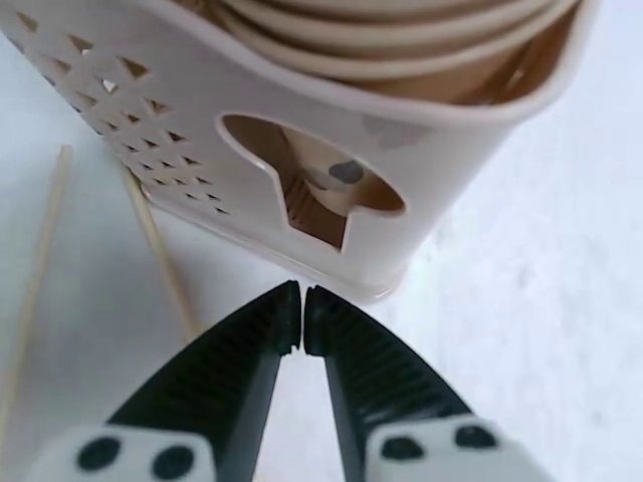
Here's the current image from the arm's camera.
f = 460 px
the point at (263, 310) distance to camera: 12.5 cm
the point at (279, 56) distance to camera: 7.4 cm
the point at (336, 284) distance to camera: 21.6 cm
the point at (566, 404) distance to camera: 20.2 cm
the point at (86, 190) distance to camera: 23.7 cm
